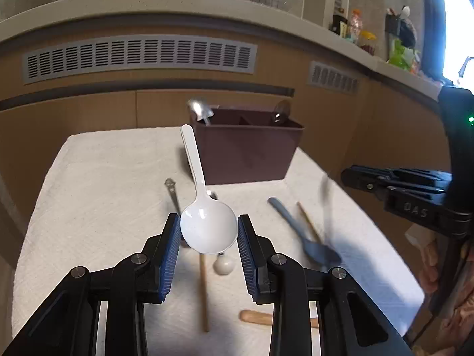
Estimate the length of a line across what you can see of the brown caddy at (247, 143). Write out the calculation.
True span: about 12.9 cm
Edges: (245, 109), (250, 182)
Span in the image = sqrt((250 - 245)^2 + (182 - 109)^2) = 73 px
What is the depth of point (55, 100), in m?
0.38
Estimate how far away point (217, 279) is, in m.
0.20
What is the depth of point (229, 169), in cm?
32.2
